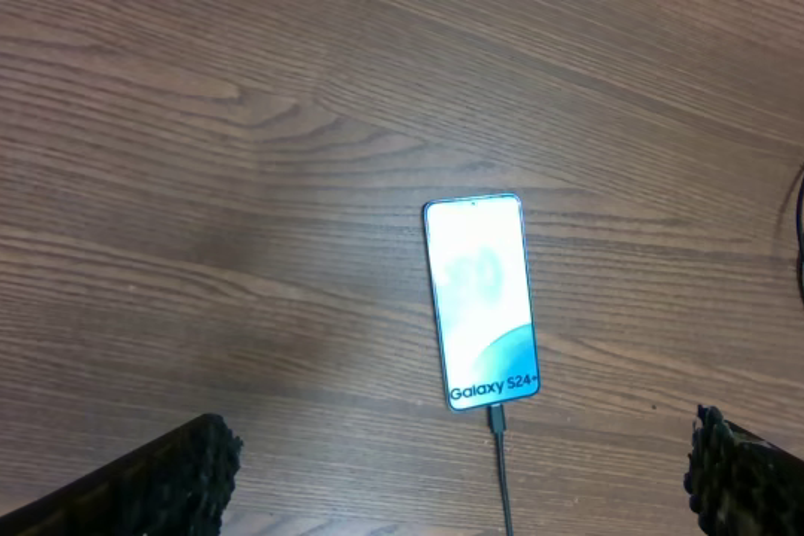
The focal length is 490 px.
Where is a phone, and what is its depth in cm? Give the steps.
Pixel: (474, 224)
Endpoints: (471, 198), (493, 402)
Size in pixels = √((493 − 471)² + (402 − 198)²) = 205 px
True size ≈ 15.5 cm
Depth = focal length × true size ÷ size in pixels = 490 × 15.5 ÷ 205 = 37.0 cm
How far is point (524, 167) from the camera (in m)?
0.38
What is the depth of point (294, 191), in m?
0.33
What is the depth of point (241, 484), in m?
0.33
